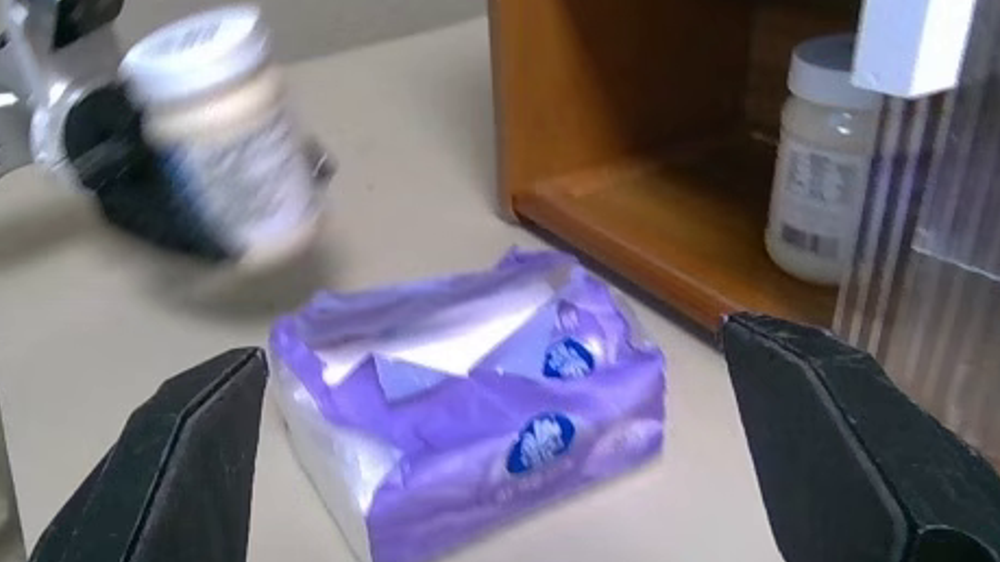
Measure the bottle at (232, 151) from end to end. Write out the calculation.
Physical span ≈ 10.6 cm
Opposite edges: (182, 19), (274, 262)
Span in the image = √((274 - 182)² + (262 - 19)²) = 260 px
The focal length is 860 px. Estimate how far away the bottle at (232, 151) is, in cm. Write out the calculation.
Depth = focal length · physical span / span in the image = 860 · 10.6 / 260 = 35.1 cm
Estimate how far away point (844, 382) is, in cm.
8.2
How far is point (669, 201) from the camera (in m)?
0.455
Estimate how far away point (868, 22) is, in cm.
23.8
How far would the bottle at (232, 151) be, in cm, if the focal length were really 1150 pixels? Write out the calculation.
Depth = focal length · physical span / span in the image = 1150 · 10.6 / 260 = 46.9 cm
